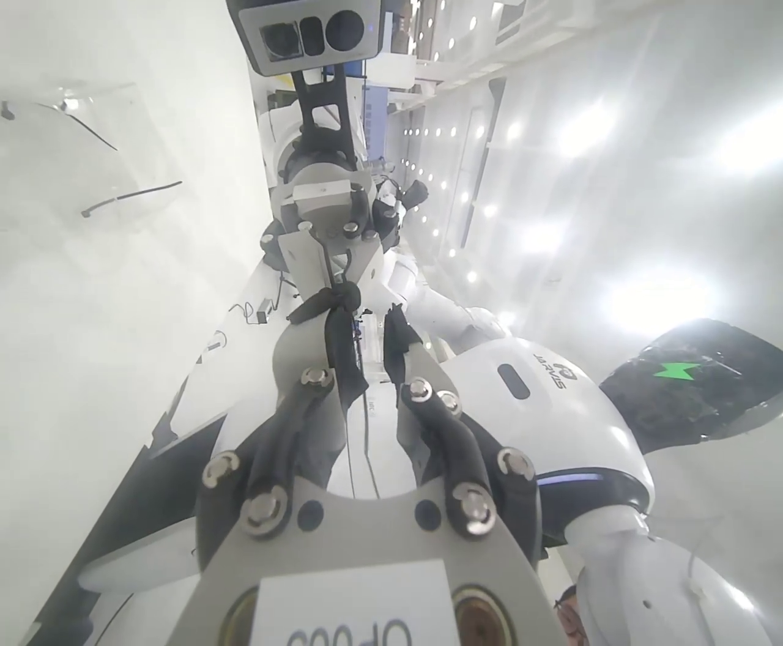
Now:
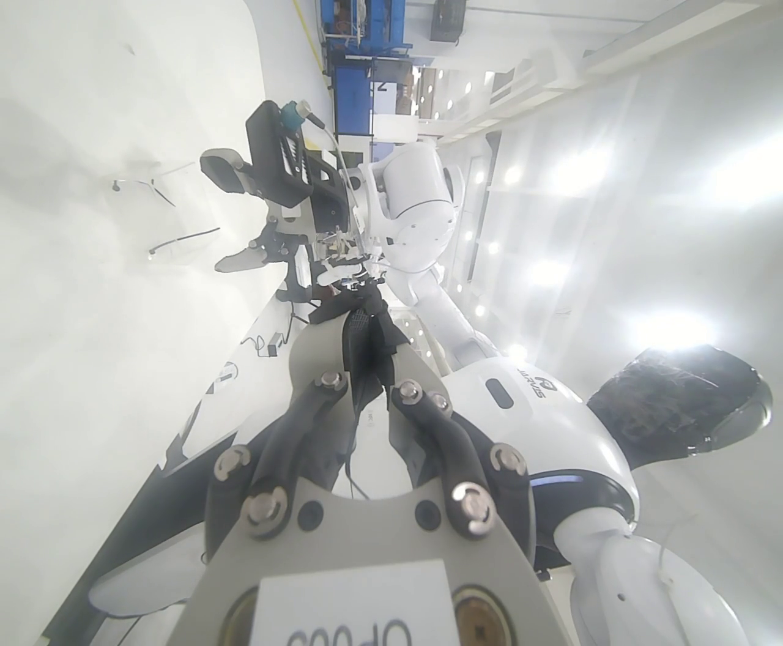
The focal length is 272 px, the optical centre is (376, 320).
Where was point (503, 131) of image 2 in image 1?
[507, 78]
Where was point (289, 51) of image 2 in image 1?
out of view
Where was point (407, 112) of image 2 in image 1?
[404, 51]
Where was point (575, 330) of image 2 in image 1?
[565, 298]
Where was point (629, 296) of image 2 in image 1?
[621, 264]
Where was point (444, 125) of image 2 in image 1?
[444, 68]
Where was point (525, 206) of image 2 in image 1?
[525, 166]
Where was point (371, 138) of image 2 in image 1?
[363, 81]
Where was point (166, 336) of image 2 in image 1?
[120, 324]
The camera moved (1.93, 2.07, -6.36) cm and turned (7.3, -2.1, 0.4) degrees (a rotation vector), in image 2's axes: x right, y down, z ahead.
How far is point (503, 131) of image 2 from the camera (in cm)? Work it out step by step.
Match in image 1: (507, 78)
Lens distortion: small
Corrected for the turn = (507, 78) rotated by (-7.3, 2.1, -0.4) degrees = (505, 130)
Disparity in x = 505 − 503 = 2 px, too small to triangulate
Estimated depth ≈ 548.1 cm
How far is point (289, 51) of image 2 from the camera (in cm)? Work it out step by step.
Match in image 1: out of view, so can't triangulate
Estimated depth ≈ 290.0 cm
